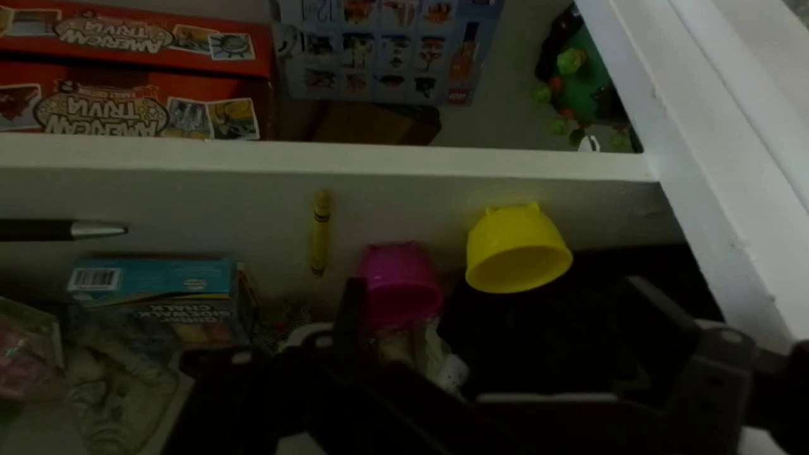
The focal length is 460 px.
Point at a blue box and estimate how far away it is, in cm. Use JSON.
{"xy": [380, 51], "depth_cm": 45.7}
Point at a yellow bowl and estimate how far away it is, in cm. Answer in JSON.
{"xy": [518, 253], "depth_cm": 26.9}
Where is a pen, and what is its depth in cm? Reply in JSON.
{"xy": [18, 229], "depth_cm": 24.8}
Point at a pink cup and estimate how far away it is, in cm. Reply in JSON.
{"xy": [397, 270], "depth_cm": 28.4}
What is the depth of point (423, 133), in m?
0.582
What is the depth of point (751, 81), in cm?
25.6
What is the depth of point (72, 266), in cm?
28.3
